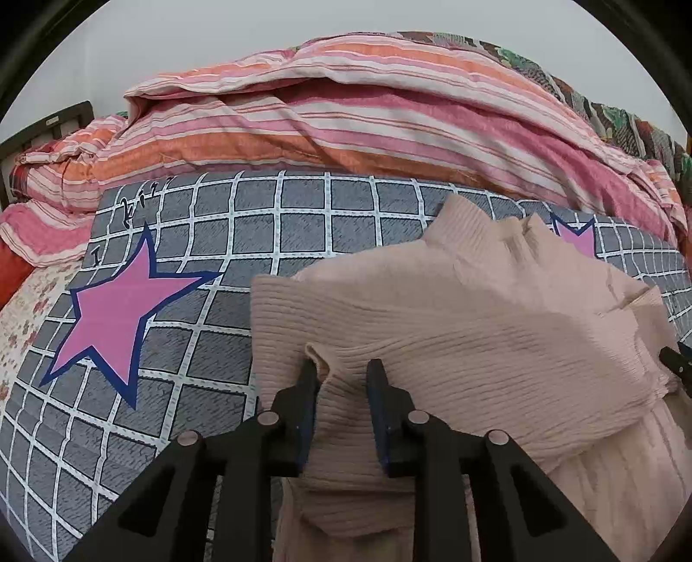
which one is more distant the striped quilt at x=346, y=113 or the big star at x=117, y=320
That would be the striped quilt.
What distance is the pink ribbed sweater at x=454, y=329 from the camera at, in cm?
The depth is 13.9 centimetres.
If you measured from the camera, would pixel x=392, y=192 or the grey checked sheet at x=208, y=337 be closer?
The grey checked sheet at x=208, y=337 is nearer.
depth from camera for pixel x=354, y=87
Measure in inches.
Somewhere near 8.2 inches.
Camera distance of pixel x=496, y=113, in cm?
I'd say 20.0 centimetres.
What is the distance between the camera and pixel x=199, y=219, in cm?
Maybe 21.4 centimetres.
